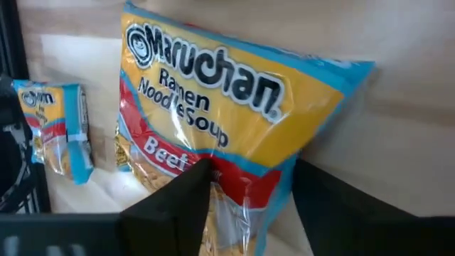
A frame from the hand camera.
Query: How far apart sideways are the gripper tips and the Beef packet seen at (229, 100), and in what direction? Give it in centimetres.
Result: left: 1.1 centimetres
